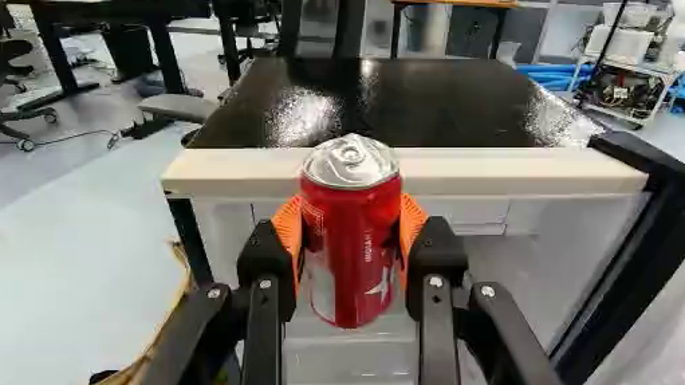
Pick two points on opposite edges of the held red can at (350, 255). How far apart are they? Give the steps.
Actual span ~ 11.4 cm
Edges: (350, 134), (350, 327)
Apparent span = 327 - 134 = 193 px
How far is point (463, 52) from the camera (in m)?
3.152
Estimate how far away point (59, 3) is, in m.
1.460
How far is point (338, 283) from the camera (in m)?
0.177
